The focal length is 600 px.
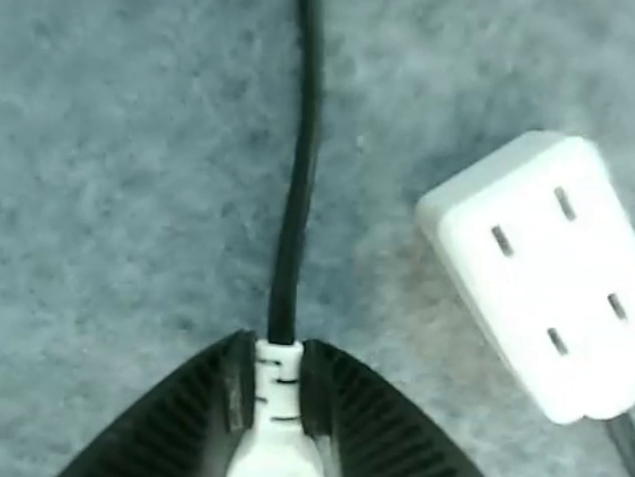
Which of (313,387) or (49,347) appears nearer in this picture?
(313,387)

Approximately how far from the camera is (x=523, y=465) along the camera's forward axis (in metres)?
0.161

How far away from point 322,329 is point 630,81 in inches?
3.75

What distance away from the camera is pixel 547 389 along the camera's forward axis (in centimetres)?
13.4

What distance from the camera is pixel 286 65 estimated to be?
0.142 metres

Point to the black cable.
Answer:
(302, 123)

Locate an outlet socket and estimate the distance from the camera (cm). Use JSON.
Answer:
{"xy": [545, 276], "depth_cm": 13.1}

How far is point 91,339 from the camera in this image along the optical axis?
0.152 m

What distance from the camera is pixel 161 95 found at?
142mm

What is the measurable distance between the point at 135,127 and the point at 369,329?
0.249ft

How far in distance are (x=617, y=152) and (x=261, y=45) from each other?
8.9cm

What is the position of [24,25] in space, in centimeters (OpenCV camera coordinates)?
(-6.6, -4.8, 13.7)

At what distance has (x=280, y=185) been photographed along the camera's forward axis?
147 millimetres

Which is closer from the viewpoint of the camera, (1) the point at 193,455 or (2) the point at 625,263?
(1) the point at 193,455

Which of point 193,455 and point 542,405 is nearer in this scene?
point 193,455

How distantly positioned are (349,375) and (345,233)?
43 millimetres

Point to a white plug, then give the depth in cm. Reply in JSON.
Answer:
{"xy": [273, 469], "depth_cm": 12.0}

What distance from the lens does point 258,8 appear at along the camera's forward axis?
14.0 cm

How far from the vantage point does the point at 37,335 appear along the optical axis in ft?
0.497

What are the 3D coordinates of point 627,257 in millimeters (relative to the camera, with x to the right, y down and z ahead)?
(68, 4, 131)
